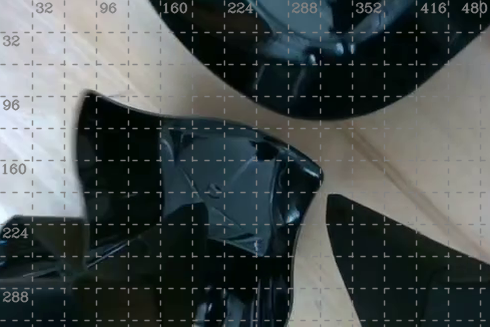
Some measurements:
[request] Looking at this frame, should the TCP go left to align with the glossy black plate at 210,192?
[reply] yes
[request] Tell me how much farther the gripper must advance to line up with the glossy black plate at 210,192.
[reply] 2.3 cm
